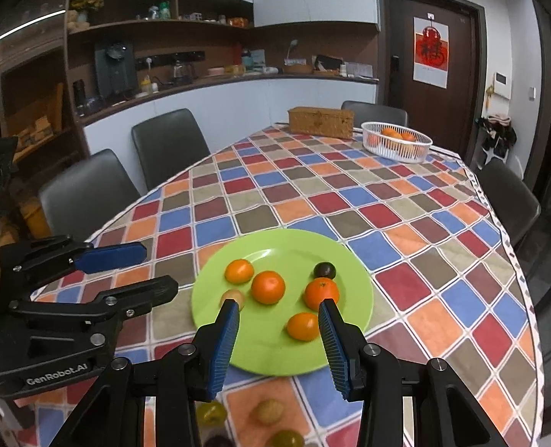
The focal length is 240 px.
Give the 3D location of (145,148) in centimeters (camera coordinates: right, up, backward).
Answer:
(-58.2, 34.8, -90.6)

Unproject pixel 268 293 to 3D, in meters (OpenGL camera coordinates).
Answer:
(-0.008, -0.079, -0.258)

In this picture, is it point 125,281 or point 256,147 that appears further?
point 256,147

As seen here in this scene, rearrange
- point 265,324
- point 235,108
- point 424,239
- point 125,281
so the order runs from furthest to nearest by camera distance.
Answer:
point 235,108
point 424,239
point 125,281
point 265,324

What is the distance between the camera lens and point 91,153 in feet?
2.390

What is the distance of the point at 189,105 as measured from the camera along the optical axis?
1.143 meters

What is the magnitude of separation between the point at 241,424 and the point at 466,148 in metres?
2.452

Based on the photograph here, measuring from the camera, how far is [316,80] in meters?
1.624

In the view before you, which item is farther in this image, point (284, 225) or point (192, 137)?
point (192, 137)

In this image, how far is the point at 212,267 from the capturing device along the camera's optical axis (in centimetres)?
30.6

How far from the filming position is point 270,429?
154 mm

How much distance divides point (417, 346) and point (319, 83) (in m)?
1.909

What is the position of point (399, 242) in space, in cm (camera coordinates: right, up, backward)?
(20.6, -2.9, -35.5)

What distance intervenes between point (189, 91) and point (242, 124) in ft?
1.831

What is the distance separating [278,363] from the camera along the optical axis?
0.198 m

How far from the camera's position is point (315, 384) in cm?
19.1

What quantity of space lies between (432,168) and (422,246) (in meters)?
0.449

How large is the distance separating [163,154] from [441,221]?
108.7 cm

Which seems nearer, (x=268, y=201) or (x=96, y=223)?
(x=268, y=201)

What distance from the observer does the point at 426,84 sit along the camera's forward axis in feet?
5.044

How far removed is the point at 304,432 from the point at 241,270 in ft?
0.661

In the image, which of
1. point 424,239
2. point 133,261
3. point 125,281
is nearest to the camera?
point 133,261

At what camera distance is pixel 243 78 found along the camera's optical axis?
4.864 feet
